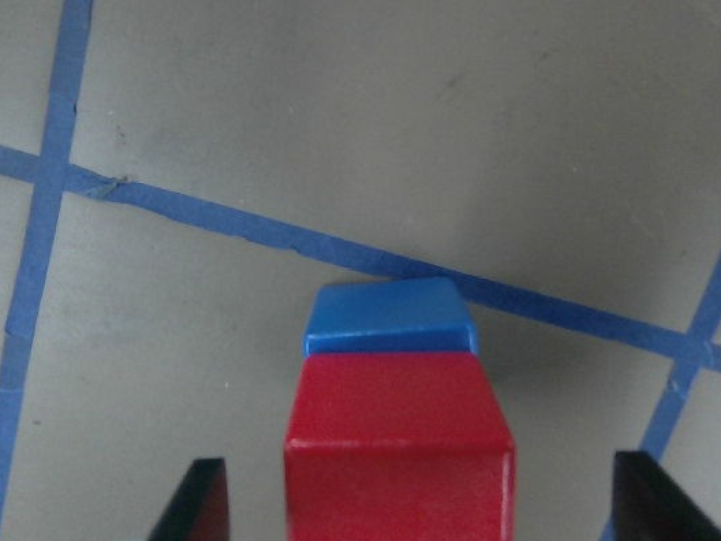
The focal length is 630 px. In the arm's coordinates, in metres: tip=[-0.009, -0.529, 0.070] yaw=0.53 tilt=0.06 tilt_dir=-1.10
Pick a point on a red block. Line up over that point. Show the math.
Red block: at (400, 458)
Going straight down, the gripper lands at: (416, 473)
Error right in the picture ≈ -0.005 m
Error up in the picture ≈ 0.016 m
Picture right, in the arm's axes = (cos(yaw), sin(yaw)) = (cos(0.53), sin(0.53)) = (0.863, 0.506)
Picture up, in the arm's axes = (-sin(yaw), cos(yaw)) = (-0.506, 0.863)
Move = error right × picture right + error up × picture up = -0.005 × (0.863, 0.506) + 0.016 × (-0.506, 0.863) = (-0.012, 0.011) m
Goal = tip + move = (-0.009, -0.529) + (-0.012, 0.011) = (-0.021, -0.518) m
Length of the move = √((-0.012)² + 0.011²) = 0.016 m
Lined up to begin with (within 0.02 m)? 0.016 < 0.02, so yes
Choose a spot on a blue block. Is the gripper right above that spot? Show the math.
Blue block: at (389, 320)
Going straight down, the gripper lands at: (416, 473)
Error right in the picture ≈ -0.006 m
Error up in the picture ≈ 0.030 m
Picture right, in the arm's axes = (cos(yaw), sin(yaw)) = (cos(0.53), sin(0.53)) = (0.863, 0.506)
Picture up, in the arm's axes = (-sin(yaw), cos(yaw)) = (-0.506, 0.863)
Move = error right × picture right + error up × picture up = -0.006 × (0.863, 0.506) + 0.030 × (-0.506, 0.863) = (-0.020, 0.023) m
Goal = tip + move = (-0.009, -0.529) + (-0.020, 0.023) = (-0.029, -0.506) m
Length of the move = √((-0.020)² + 0.023²) = 0.030 m
Lined up (within 0.02 m)? 0.030 ≥ 0.02, so no
